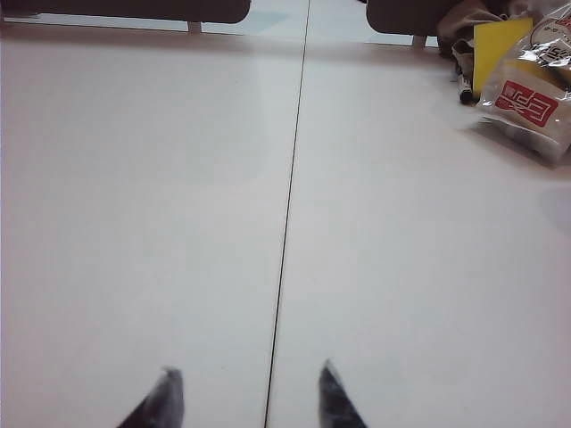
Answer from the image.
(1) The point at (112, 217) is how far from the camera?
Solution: 32.2 centimetres.
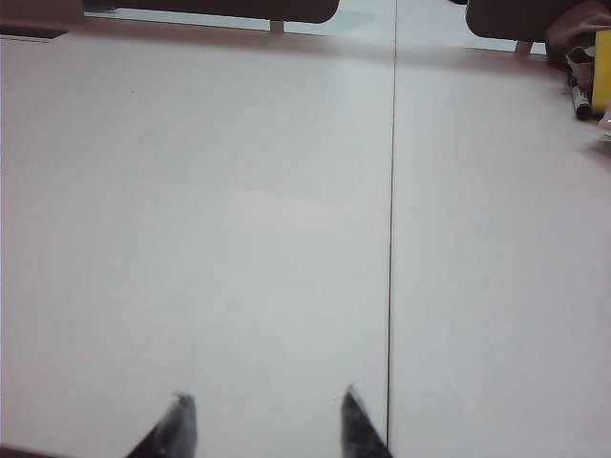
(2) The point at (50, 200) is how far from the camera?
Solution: 34.2 centimetres.
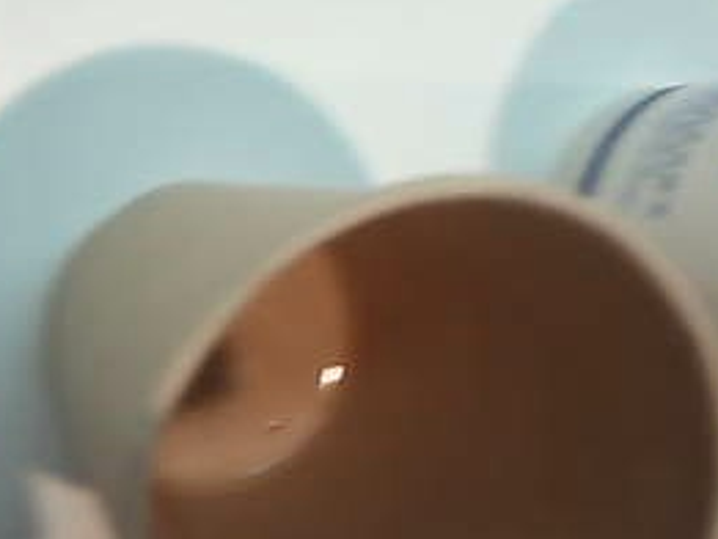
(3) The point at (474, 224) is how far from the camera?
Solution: 16.5 centimetres.
